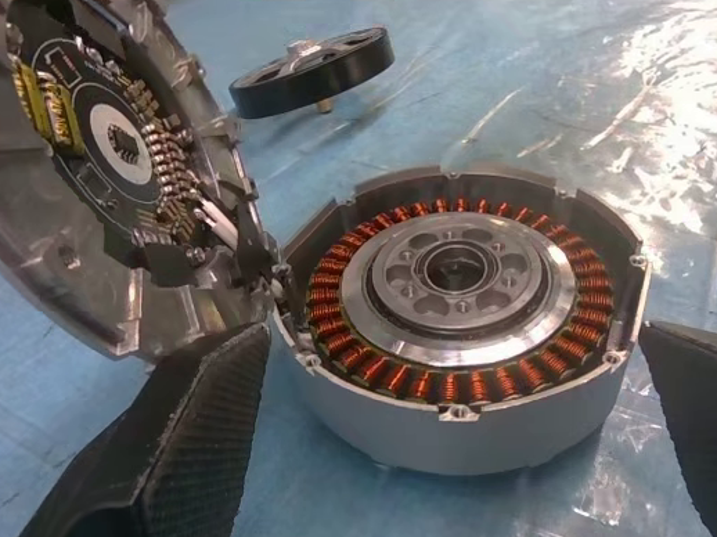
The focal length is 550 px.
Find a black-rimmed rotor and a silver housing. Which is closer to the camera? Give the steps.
Black-rimmed rotor: pixel (313, 72), depth ≈ 23.0 cm
Silver housing: pixel (461, 320), depth ≈ 12.1 cm
Compare the depths: 12.1 < 23.0
Closer: silver housing
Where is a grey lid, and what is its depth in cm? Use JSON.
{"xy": [83, 164], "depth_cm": 9.6}
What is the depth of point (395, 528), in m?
0.12
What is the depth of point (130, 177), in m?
0.11
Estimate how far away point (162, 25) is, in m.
0.12
